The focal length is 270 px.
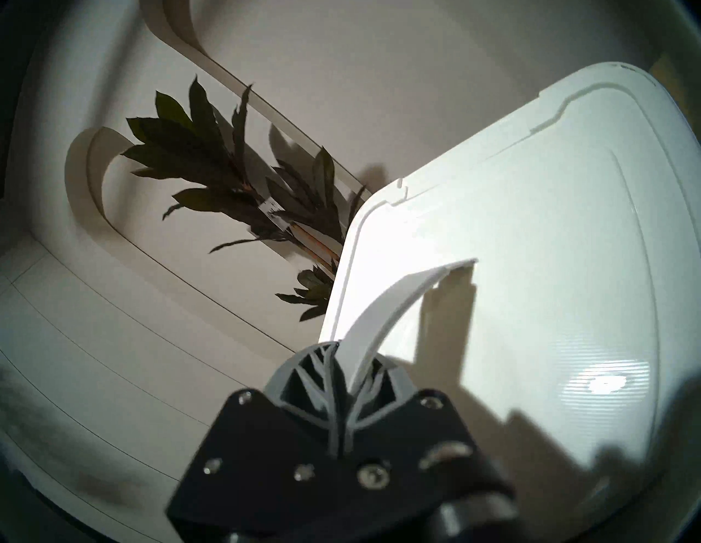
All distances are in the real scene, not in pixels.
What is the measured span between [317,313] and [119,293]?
5.477ft

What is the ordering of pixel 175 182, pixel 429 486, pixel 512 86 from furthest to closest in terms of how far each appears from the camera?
1. pixel 175 182
2. pixel 512 86
3. pixel 429 486

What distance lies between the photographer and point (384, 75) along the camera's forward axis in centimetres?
103.1

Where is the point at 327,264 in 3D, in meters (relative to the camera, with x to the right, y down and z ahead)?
(-0.080, -0.022, 1.121)

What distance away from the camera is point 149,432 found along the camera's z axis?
1.505 m

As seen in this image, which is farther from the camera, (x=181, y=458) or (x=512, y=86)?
(x=181, y=458)

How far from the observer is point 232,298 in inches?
72.22

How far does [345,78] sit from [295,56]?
238 millimetres

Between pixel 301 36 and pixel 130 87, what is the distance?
799 millimetres

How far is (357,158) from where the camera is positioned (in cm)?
123.8

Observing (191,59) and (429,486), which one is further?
(191,59)

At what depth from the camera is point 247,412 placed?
0.072 metres

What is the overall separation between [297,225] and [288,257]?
13.80 inches

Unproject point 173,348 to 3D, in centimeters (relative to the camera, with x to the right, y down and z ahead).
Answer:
(-131.8, 59.9, 189.5)

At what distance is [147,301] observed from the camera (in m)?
1.727

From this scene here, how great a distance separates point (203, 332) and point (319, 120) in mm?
1607

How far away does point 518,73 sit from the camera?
882 millimetres

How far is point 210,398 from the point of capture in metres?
1.886

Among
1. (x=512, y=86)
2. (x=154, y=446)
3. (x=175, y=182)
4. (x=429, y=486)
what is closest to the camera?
(x=429, y=486)

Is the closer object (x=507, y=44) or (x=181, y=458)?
(x=507, y=44)

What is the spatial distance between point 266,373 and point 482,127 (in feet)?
6.991

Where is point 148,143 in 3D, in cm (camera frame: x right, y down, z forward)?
(-62.2, -39.8, 73.5)

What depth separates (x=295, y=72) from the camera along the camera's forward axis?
1.063 meters
